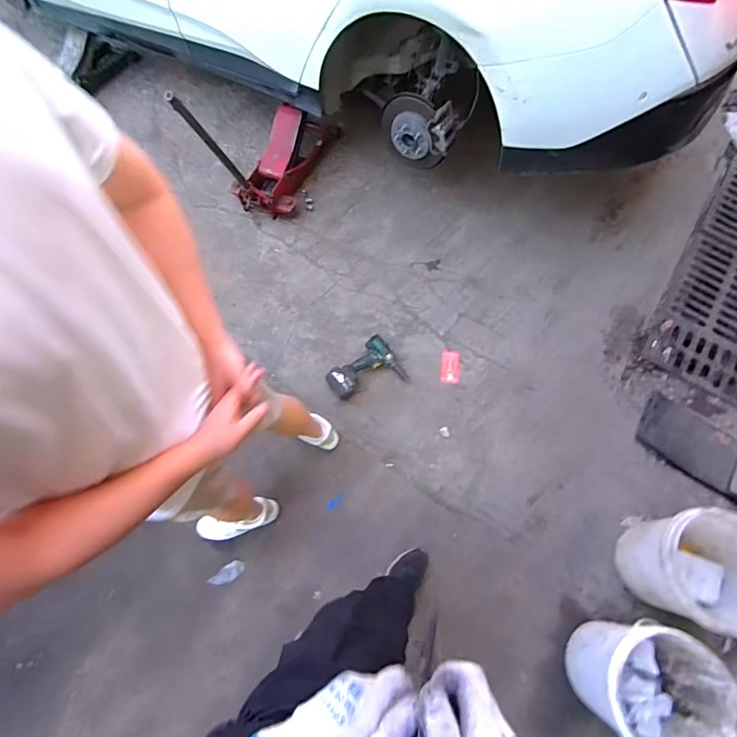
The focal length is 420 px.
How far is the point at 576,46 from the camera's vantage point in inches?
51.57

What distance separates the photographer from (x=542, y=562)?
1.525 metres

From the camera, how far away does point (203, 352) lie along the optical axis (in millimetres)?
672

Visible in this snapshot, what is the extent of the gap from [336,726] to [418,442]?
4.456 ft

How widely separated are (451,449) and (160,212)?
140.6 cm

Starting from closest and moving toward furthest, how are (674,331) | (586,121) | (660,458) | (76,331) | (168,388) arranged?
(76,331) → (168,388) → (586,121) → (660,458) → (674,331)

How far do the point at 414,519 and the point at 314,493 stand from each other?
399 mm

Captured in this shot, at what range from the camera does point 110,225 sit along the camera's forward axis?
440mm

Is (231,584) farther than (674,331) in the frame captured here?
No

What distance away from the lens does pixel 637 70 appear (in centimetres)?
132.9

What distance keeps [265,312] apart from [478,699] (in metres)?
1.862

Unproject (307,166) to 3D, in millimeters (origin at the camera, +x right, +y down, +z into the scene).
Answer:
(-338, -1126, 2322)

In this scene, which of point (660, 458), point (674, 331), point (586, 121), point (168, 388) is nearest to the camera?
point (168, 388)

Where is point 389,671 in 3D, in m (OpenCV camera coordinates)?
(0.021, 0.296, 0.408)

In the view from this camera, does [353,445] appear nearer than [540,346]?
Yes

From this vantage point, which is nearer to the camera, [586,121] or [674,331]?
[586,121]

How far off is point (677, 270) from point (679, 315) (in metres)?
0.293

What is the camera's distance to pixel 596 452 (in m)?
1.707

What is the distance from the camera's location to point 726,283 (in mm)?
2172

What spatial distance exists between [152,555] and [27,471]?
1412 mm

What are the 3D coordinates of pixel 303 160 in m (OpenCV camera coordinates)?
(-0.357, -1.142, 2.295)

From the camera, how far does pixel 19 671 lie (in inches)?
61.87

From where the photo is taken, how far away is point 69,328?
0.413 meters
